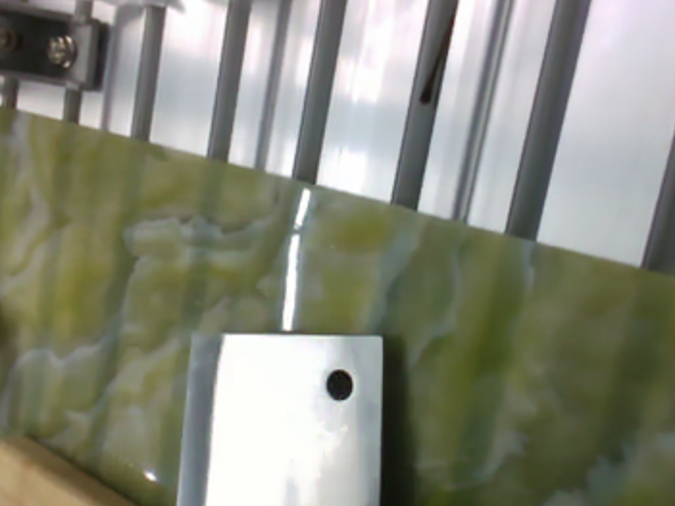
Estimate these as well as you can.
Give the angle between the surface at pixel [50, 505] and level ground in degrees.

Approximately 2°.

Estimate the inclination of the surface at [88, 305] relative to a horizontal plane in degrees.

Approximately 0°.

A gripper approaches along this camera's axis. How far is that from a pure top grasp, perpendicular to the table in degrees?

Approximately 34°.

